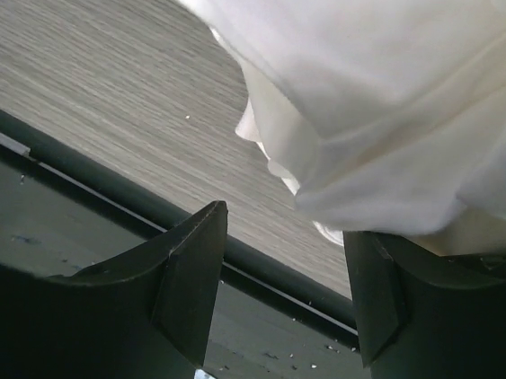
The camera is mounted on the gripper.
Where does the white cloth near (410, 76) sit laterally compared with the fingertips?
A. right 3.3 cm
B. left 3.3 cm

A.

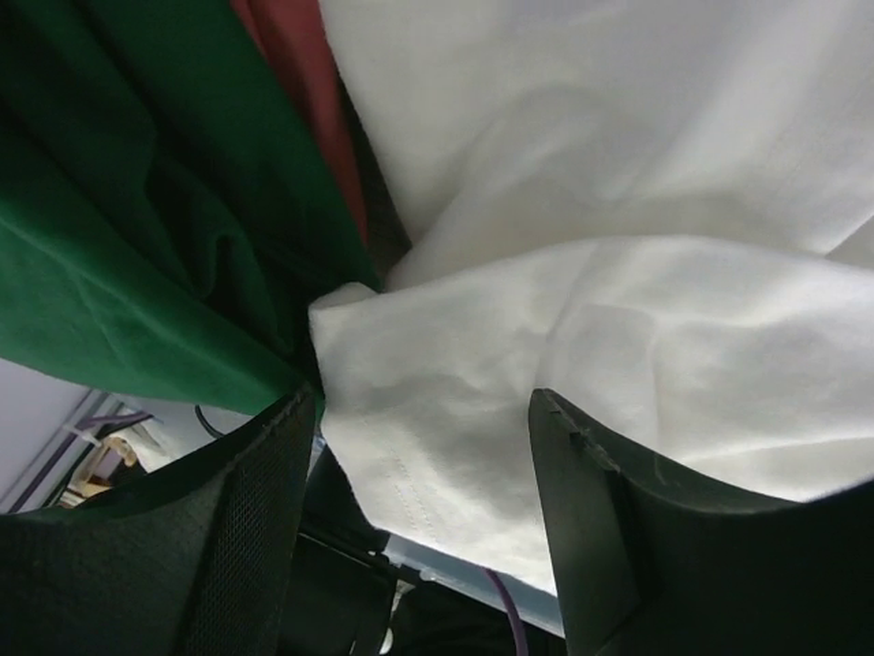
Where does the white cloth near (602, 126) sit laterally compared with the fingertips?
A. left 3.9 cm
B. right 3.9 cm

B.

